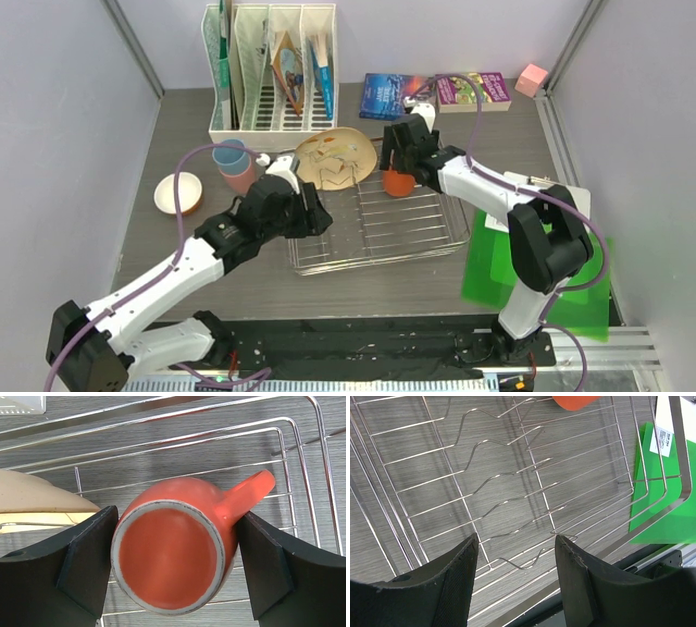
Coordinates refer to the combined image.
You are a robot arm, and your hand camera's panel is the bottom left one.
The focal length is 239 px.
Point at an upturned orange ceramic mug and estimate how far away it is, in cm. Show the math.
Pixel: (169, 559)
Opposite edges: (132, 501), (234, 554)
Apparent span = √((234 - 132)² + (554 - 501)²) = 115 px
True span ≈ 5.9 cm
Distance from the camera = focal length · true span / apparent span = 239 · 5.9 / 115 = 12.3 cm
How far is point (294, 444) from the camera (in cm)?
22.8
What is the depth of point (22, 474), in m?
0.136
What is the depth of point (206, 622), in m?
0.243
